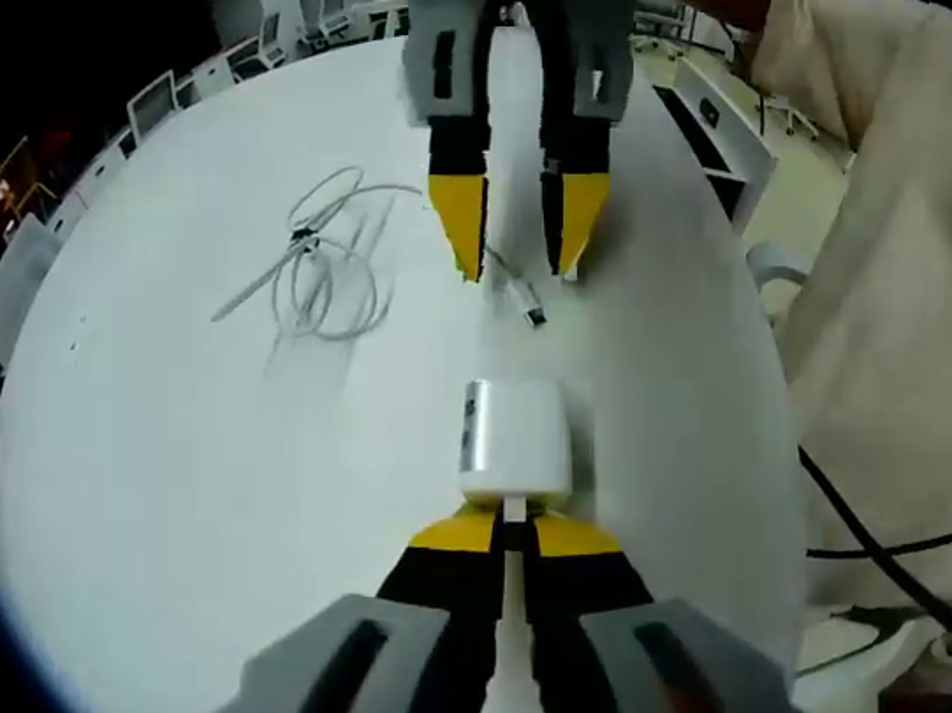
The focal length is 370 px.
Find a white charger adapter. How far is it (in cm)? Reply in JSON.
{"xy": [511, 435], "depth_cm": 10.7}
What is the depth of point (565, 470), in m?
0.107
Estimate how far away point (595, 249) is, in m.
0.197
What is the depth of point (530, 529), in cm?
9.9
